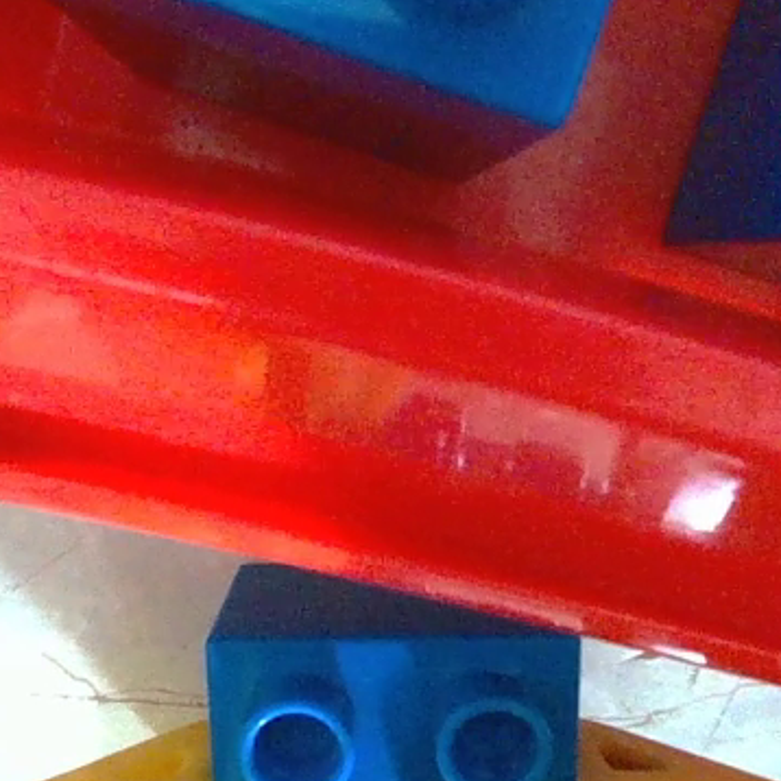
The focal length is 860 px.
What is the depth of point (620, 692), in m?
0.09
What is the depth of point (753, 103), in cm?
6.6
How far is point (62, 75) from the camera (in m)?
0.08
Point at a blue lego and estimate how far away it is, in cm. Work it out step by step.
Position in the image: (398, 731)
Edge pixels: (214, 765), (574, 765)
Size in pixels = 574 − 214 = 360 px
Physical size ≈ 3.0 cm
Depth = focal length × physical size / size in pixels = 860 × 3.0 / 360 = 7.2 cm
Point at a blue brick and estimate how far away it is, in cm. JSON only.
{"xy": [450, 22], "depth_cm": 4.0}
